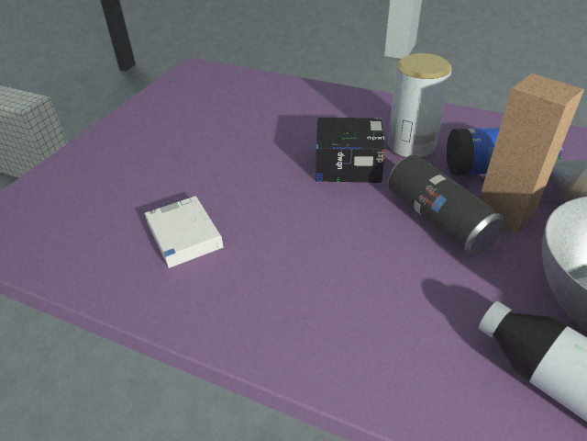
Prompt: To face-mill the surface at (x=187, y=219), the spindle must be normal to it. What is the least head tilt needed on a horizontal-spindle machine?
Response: 90°

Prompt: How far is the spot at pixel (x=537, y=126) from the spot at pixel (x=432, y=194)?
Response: 0.121 metres

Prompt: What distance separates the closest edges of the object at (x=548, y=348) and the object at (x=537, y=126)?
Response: 0.137 metres

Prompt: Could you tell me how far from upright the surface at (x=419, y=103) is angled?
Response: 0°

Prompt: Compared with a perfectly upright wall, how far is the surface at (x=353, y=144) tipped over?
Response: 87°

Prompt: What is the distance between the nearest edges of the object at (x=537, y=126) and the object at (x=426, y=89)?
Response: 0.105 metres

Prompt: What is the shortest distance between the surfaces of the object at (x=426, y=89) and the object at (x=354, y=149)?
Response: 0.015 metres

